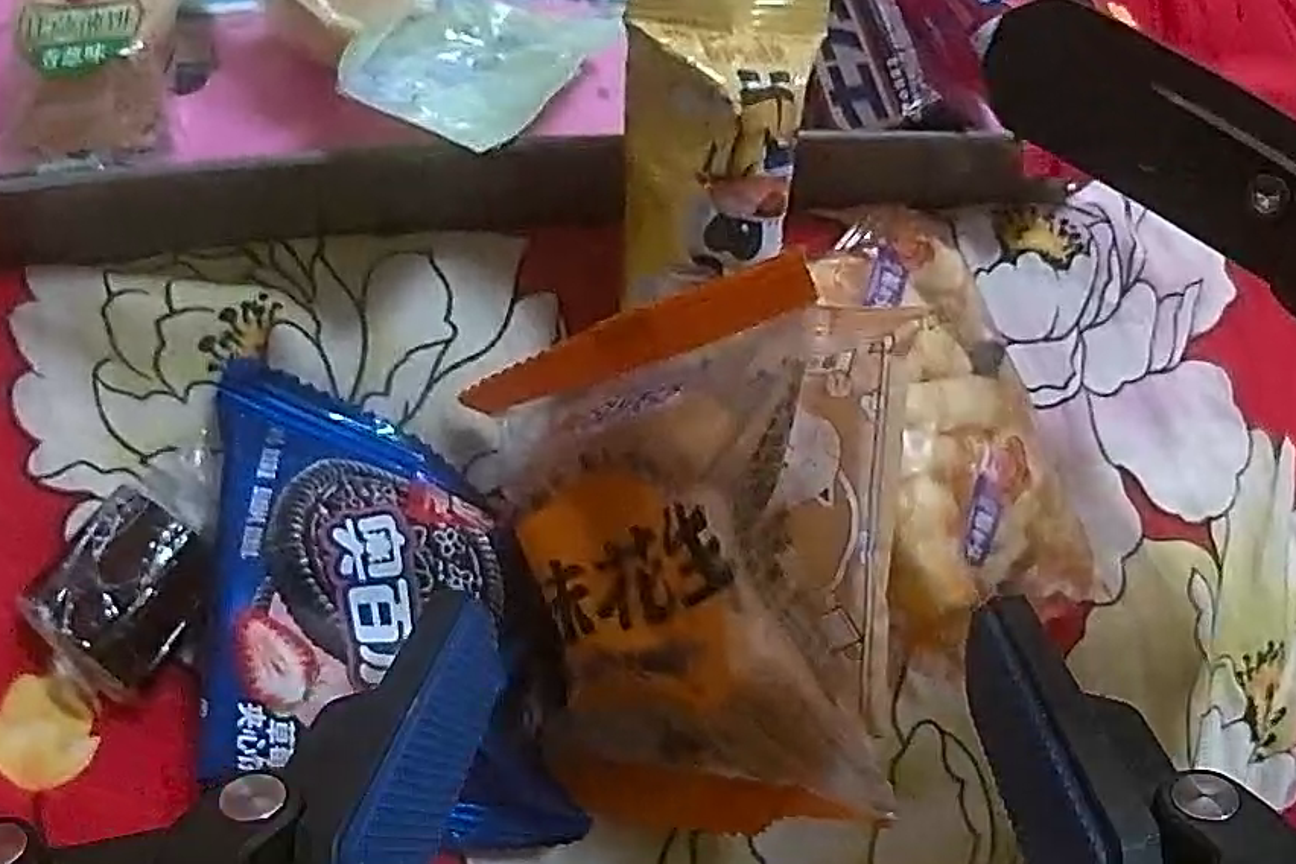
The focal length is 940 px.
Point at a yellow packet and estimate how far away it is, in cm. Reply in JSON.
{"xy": [708, 148], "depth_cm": 14.4}
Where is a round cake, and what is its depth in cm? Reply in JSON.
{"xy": [84, 57], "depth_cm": 13.0}
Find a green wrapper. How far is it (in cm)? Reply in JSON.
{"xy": [396, 11], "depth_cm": 15.4}
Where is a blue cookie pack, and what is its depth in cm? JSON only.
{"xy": [335, 574], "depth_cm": 13.3}
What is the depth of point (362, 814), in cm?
7.3
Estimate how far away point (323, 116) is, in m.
0.173
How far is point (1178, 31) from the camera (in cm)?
32.6
